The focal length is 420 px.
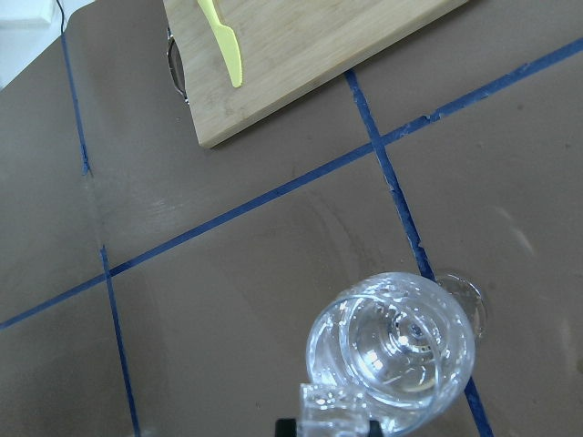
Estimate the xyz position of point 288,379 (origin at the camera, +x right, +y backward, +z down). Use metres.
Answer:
(-0.004, -0.430, 0.166)

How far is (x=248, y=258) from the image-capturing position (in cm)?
46.6

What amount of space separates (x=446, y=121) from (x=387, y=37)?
9.7cm

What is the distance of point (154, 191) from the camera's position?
54.4 centimetres

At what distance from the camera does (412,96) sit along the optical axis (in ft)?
1.282

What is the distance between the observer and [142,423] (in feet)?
1.714

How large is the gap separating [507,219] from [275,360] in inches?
10.27

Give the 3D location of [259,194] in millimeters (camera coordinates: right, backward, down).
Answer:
(-37, -465, -25)

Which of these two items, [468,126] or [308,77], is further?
[308,77]

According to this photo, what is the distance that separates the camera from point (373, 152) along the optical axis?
405 millimetres

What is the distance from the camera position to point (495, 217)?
350 mm

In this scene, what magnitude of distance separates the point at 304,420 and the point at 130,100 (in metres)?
0.543

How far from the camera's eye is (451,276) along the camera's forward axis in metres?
0.363

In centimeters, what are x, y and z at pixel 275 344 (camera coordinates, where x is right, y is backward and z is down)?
(-1.8, -44.1, 13.3)

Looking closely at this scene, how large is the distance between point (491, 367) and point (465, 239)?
105 millimetres

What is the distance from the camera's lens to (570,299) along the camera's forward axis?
0.320 metres

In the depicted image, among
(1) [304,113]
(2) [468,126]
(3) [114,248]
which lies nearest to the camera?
(2) [468,126]

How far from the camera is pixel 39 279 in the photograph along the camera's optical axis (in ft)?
2.137

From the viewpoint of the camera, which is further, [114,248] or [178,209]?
[114,248]

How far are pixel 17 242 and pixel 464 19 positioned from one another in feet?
2.345

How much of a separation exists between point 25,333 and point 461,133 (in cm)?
68.5

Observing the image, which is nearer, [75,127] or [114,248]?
[114,248]

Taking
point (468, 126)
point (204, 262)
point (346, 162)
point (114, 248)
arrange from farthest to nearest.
point (114, 248) > point (204, 262) > point (346, 162) > point (468, 126)
